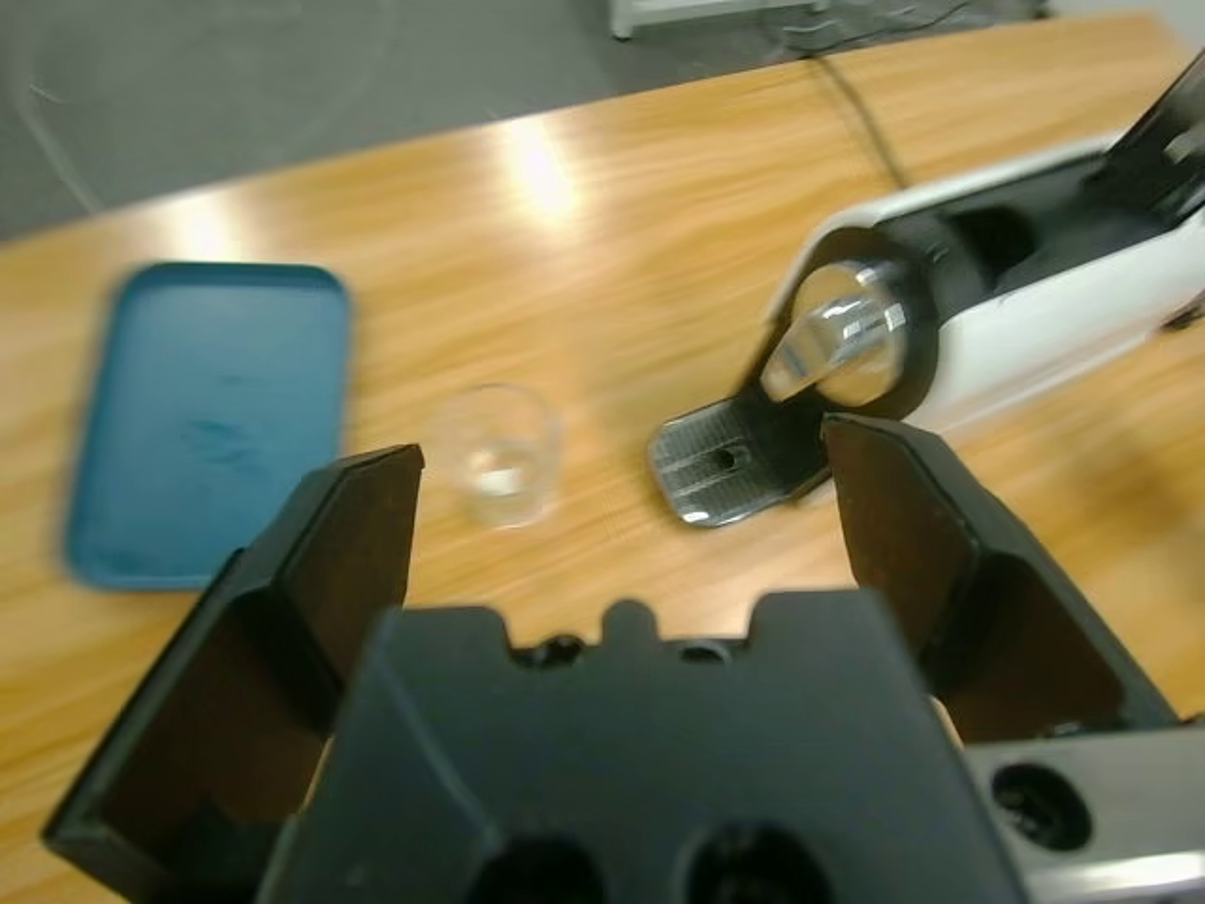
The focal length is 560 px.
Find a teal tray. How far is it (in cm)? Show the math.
Location: (196, 441)
Edges: (83, 420), (346, 437)
Size in pixels = √((346 - 83)² + (437 - 420)²) = 264 px
Physical size ≈ 17.3 cm
Distance from the camera = focal length · physical size / size in pixels = 560 · 17.3 / 264 = 36.7 cm
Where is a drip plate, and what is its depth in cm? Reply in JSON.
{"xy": [727, 462], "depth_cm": 39.0}
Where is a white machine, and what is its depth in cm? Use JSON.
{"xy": [1055, 302], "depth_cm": 22.7}
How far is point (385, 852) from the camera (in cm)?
4.1
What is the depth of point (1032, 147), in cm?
57.0
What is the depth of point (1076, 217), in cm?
23.1
